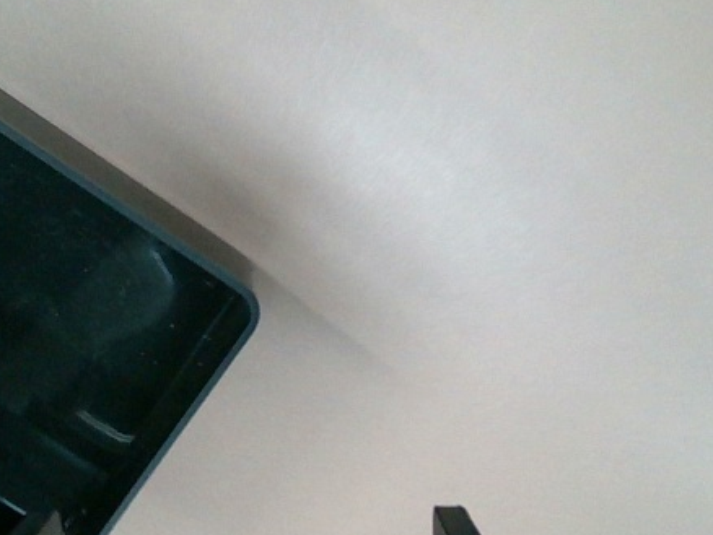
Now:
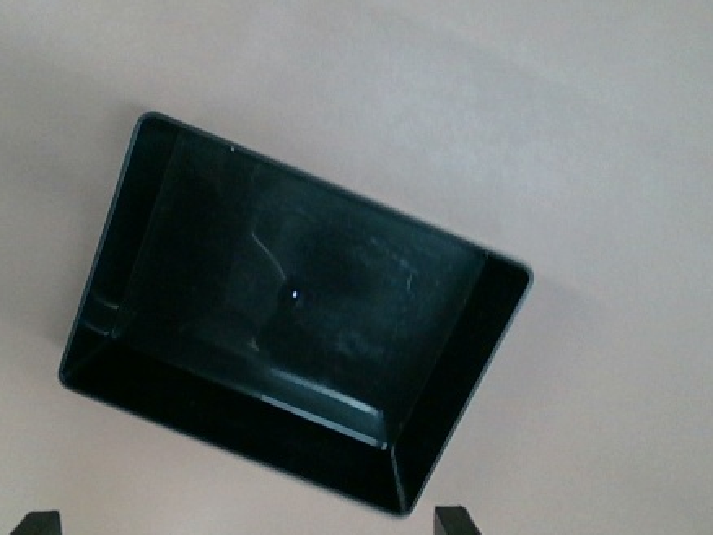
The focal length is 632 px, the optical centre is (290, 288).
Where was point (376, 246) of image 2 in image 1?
[82, 218]
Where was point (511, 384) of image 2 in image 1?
[256, 469]
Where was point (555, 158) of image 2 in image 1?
[373, 143]
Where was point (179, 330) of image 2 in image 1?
out of view
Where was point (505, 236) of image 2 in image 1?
[280, 247]
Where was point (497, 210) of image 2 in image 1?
[274, 204]
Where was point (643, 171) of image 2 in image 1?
[497, 194]
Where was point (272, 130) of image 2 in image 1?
out of view
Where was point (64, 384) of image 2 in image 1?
out of view
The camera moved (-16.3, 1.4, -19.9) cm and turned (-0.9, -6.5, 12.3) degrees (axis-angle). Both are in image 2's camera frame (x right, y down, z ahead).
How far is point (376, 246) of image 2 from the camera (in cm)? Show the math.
Match in image 1: (82, 218)
Lens distortion: small
With the camera's turn undone = (82, 218) rotated by (0.9, 6.5, -12.3) degrees = (147, 247)
Shift in x = 147 - 376 = -229 px
Pixels from centre = 147 - 290 = -143 px
Depth = (focal length * move right - pixels from centre * move ahead) / shift = (632 * (-16.3) - (-143) * (-19.9)) / (-229) = (-10301.6 - 2845.7) / (-229) = -13147.3 / (-229) = 57.4 cm
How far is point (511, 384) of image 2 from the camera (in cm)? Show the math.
Match in image 1: (256, 469)
Lens distortion: small
With the camera's turn undone = (256, 469) rotated by (0.9, 6.5, -12.3) degrees = (366, 454)
Shift in x = 366 - 511 = -145 px
Pixels from centre = 366 - 290 = 76 px
Depth = (focal length * move right - pixels from centre * move ahead) / shift = (632 * (-16.3) - 76 * (-19.9)) / (-145) = (-10301.6 - (-1512.4)) / (-145) = -8789.2 / (-145) = 60.6 cm
